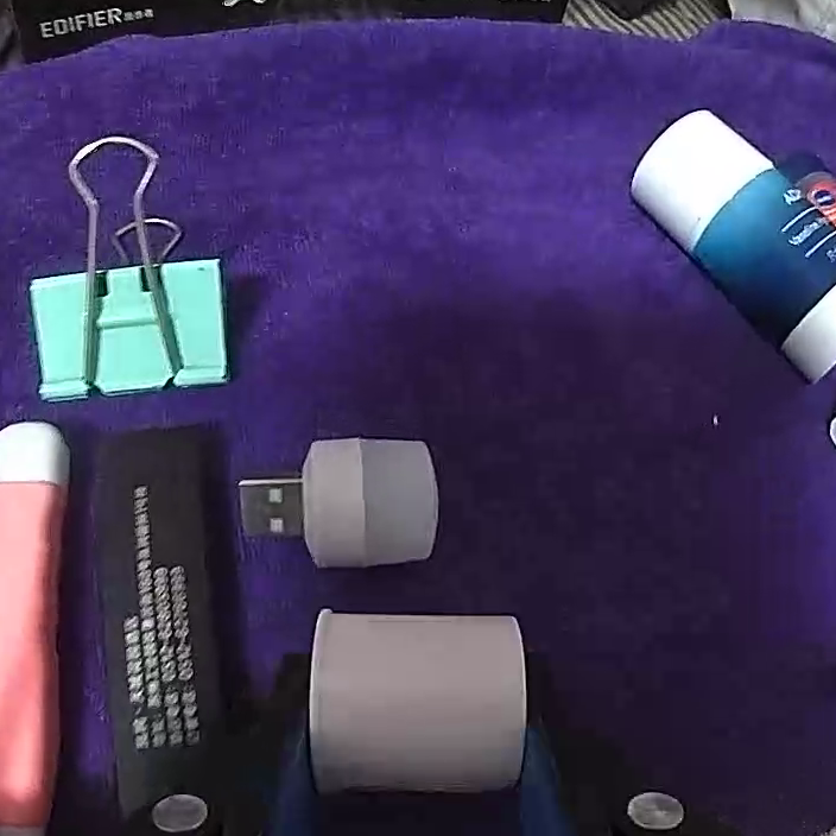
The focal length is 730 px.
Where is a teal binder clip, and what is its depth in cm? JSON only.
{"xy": [130, 342], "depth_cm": 14.2}
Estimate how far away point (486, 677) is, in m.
0.101
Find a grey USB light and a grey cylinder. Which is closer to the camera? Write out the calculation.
Grey USB light: pixel (361, 502), depth ≈ 12.2 cm
Grey cylinder: pixel (417, 704), depth ≈ 9.9 cm
Comparison: 9.9 < 12.2
Closer: grey cylinder
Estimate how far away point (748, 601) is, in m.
0.148
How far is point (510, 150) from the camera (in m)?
0.194
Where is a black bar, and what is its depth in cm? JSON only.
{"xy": [165, 615], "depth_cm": 12.0}
